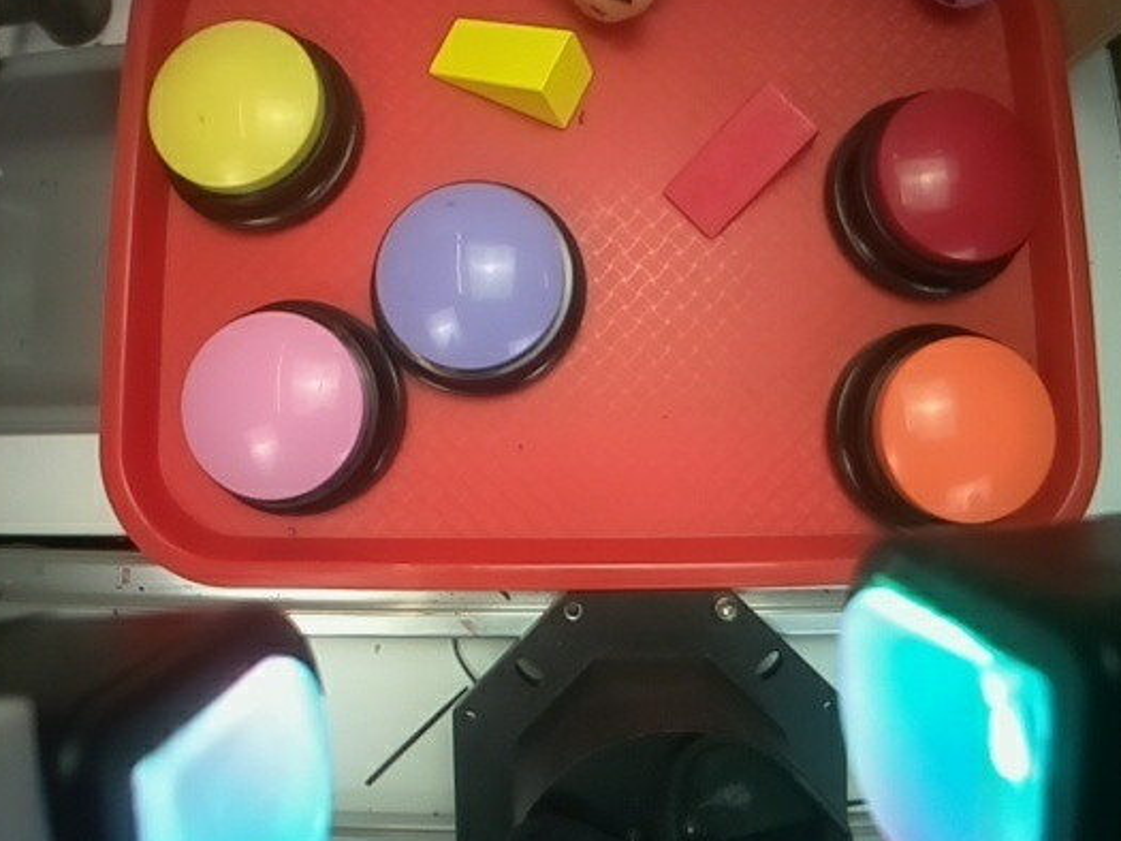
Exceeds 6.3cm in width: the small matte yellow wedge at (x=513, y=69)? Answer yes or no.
no

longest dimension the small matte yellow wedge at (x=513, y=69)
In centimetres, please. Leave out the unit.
6.5

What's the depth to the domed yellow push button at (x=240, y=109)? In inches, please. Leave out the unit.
10.3

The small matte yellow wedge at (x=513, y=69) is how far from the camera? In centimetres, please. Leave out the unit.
28.1

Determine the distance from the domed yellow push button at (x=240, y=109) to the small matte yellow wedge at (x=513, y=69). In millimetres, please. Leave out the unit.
107

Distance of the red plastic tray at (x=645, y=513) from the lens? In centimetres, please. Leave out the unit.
28.8

